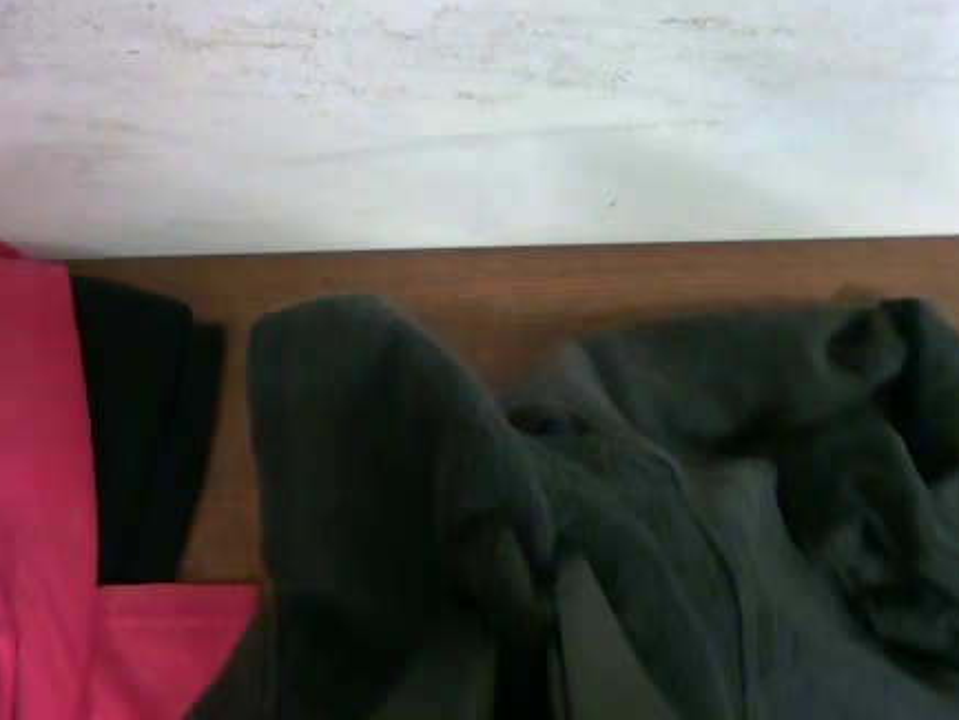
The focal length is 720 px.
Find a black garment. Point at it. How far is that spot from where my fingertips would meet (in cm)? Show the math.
Where the fingertips would meet: at (524, 577), depth ~ 9.5 cm
Black garment: at (153, 355), depth ~ 30.6 cm
Ahead = object depth - fingertip depth = 30.6 - 9.5 = 21.1 cm
Right of the fingertips ~ -16.1 cm
Down from the fingertips ~ -2.0 cm
Total distance = sqrt(ahead**2 + right**2 + down**2) = sqrt(21.1**2 + (-16.1)**2 + (-2.0)**2) = 26.6 cm
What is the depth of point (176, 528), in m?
0.283
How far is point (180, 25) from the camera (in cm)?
22.4
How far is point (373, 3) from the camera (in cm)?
22.7
